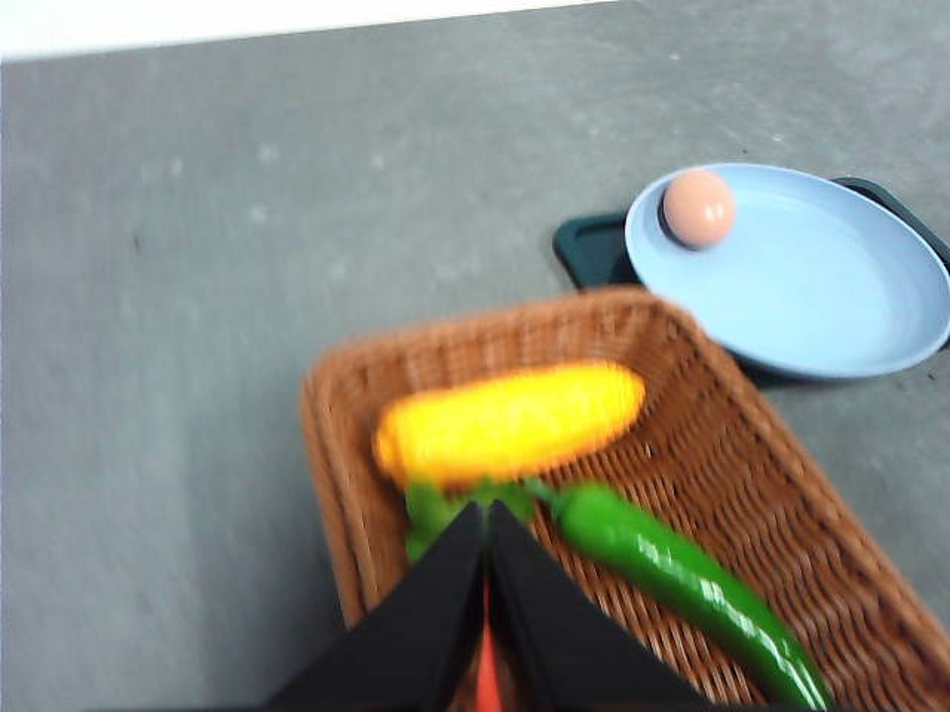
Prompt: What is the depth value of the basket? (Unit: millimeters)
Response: 306 mm.

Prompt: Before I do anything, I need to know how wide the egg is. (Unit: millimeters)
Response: 49 mm.

